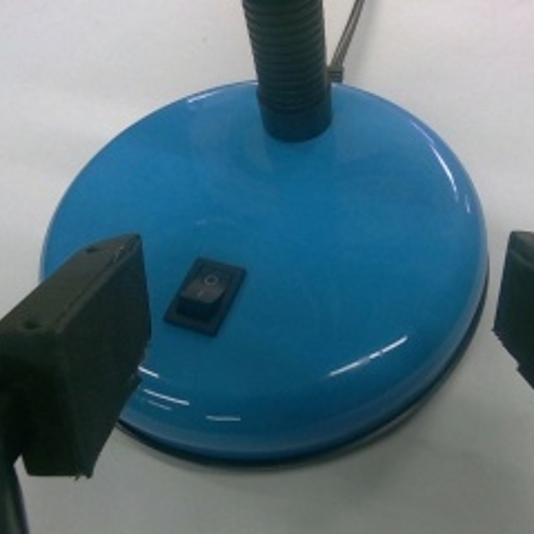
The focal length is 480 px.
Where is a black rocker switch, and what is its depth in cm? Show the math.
Position in the image: (208, 288)
Edges: (189, 327), (221, 263)
Apparent span = sqrt((221 - 189)^2 + (327 - 263)^2) = 72 px
True span: about 1.9 cm
Depth = focal length * true span / apparent span = 480 * 1.9 / 72 = 12.7 cm
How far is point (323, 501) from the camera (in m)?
0.117
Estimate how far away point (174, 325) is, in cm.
12.2
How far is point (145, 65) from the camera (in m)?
0.228
